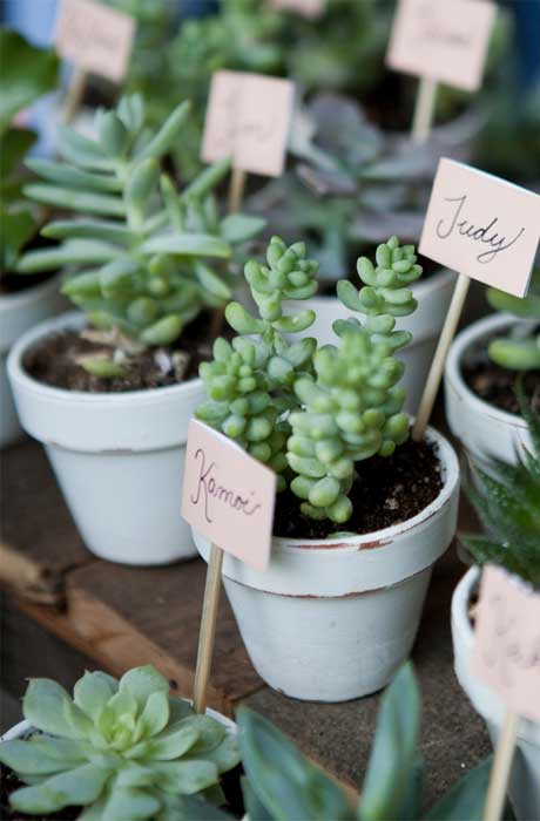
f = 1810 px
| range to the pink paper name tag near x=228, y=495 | 431 millimetres |
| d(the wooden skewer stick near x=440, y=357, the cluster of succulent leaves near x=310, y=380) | 55 millimetres |
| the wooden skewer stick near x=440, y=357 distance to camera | 475 millimetres |
